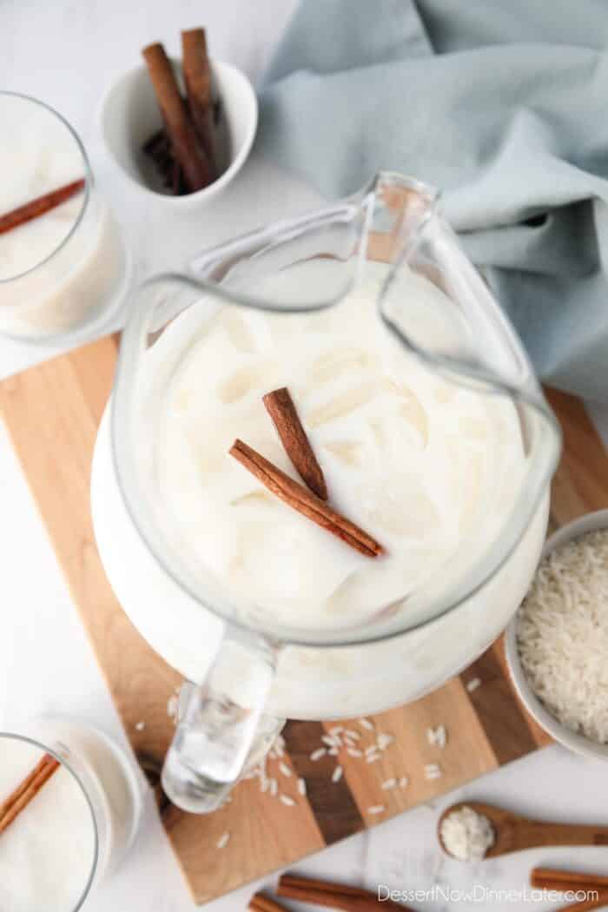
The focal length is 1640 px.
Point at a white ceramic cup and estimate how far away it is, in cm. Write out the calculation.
Position in the image: (145, 121)
Edge pixels: (102, 131), (256, 124)
Size in pixels = √((256 − 102)² + (131 − 124)²) = 154 px
Actual size ≈ 7.6 cm
Depth = focal length × actual size ÷ size in pixels = 1640 × 7.6 ÷ 154 = 80.9 cm
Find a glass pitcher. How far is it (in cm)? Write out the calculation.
Position in the image: (412, 433)
Edge pixels: (212, 807), (380, 174)
Size in pixels = √((380 − 212)² + (807 − 174)²) = 655 px
Actual size ≈ 22.8 cm
Depth = focal length × actual size ÷ size in pixels = 1640 × 22.8 ÷ 655 = 57.1 cm
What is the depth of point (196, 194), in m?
0.79
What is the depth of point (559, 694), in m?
0.73
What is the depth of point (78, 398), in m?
0.77
